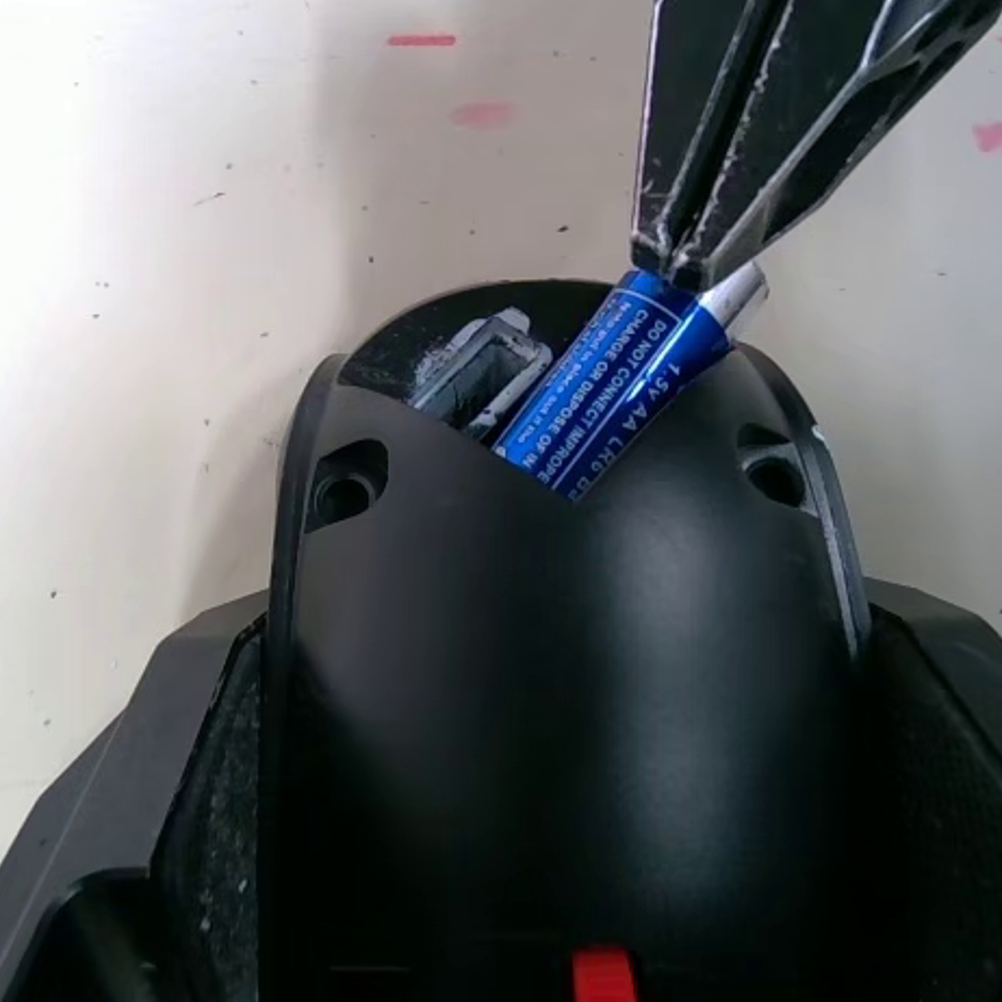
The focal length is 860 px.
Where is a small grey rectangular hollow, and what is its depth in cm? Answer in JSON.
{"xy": [499, 363], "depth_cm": 8.8}
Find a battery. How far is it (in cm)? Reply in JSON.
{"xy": [653, 332], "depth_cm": 8.4}
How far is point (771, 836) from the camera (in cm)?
7.2
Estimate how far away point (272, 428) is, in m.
0.12
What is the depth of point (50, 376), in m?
0.12
